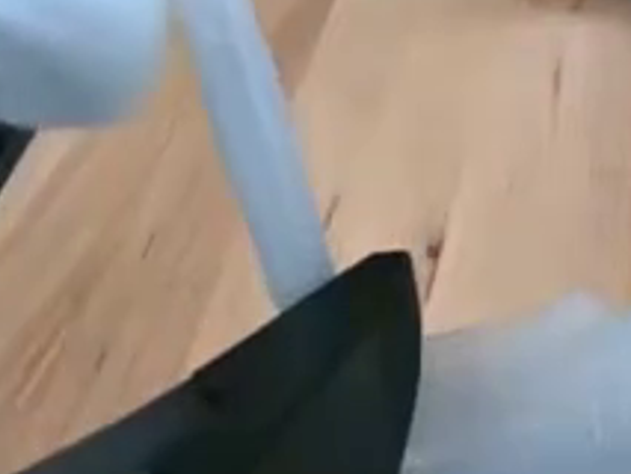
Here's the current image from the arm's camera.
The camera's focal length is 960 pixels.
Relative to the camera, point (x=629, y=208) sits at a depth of 463 mm.
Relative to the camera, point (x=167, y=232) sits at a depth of 433 mm.
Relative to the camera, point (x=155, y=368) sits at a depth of 406 mm.
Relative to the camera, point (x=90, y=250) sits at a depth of 426 mm.
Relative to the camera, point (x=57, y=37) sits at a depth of 75 mm.
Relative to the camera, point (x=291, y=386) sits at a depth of 75 mm.
